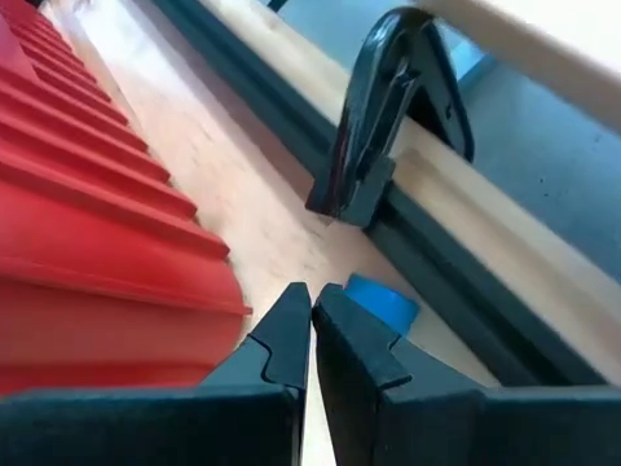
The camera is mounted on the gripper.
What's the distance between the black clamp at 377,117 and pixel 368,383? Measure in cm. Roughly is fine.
About 11 cm apart.
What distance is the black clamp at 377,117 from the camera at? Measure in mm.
Approximately 146 mm.
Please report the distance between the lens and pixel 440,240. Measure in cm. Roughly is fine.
Pixel 440,240 sits about 14 cm away.
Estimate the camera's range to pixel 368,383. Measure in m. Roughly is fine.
The camera is 0.06 m from pixel 368,383.
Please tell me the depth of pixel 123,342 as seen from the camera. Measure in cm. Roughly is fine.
Somewhere near 12 cm.
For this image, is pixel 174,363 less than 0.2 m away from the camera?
yep
